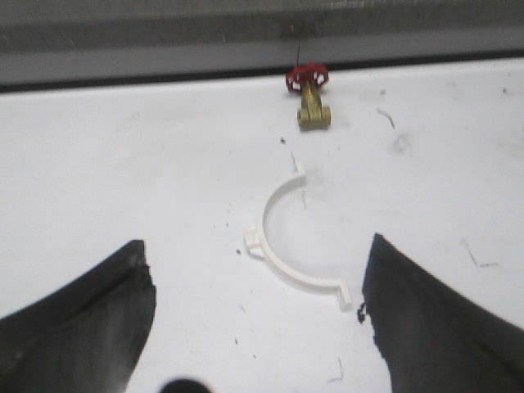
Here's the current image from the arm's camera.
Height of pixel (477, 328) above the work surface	10 inches
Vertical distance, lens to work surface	13 inches
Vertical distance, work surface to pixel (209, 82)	0 inches
